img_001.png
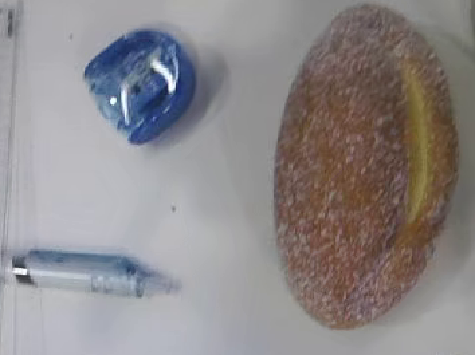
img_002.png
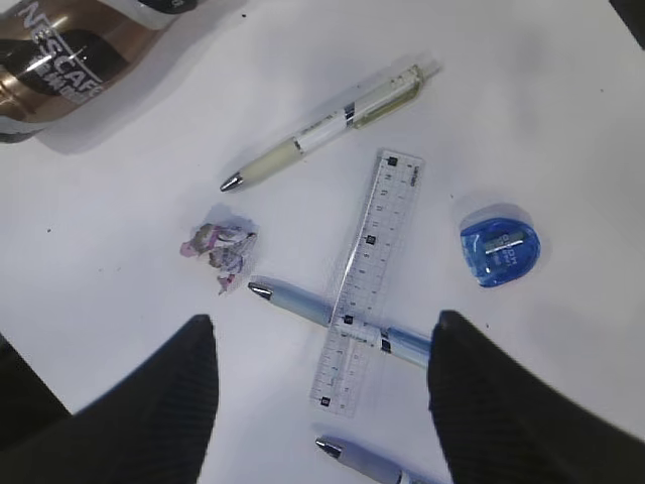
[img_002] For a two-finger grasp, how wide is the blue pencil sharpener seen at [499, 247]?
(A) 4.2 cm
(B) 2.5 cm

A

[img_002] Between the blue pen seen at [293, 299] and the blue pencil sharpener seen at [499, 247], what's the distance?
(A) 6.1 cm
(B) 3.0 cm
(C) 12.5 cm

C

